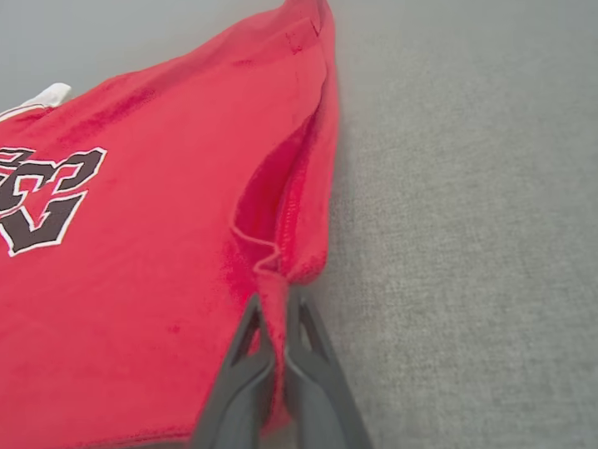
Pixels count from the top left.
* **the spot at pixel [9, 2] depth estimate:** 61.8 cm
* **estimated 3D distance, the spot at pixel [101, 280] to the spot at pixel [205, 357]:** 7.1 cm
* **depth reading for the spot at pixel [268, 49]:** 26.4 cm
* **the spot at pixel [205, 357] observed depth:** 12.4 cm
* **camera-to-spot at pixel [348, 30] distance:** 27.8 cm
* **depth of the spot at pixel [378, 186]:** 16.1 cm
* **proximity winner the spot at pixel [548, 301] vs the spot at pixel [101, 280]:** The spot at pixel [548, 301]
